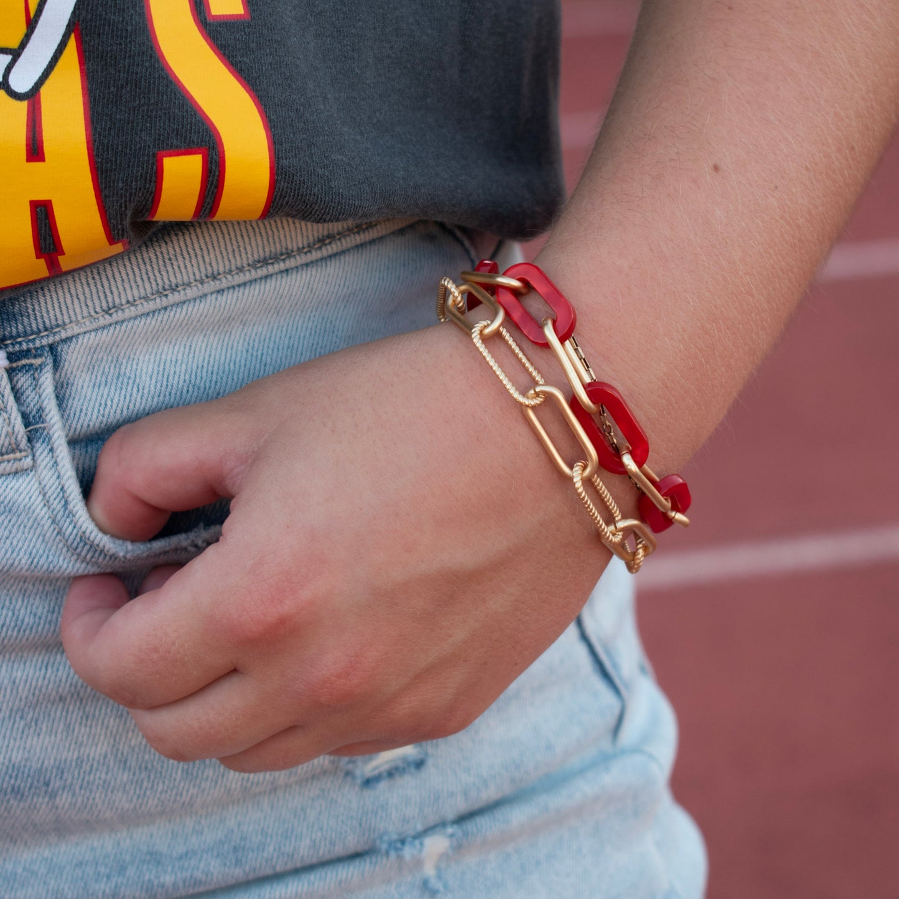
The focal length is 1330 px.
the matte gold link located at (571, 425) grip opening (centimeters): 0.8
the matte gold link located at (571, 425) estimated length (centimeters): 1.9
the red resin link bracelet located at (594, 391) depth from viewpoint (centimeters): 24.0
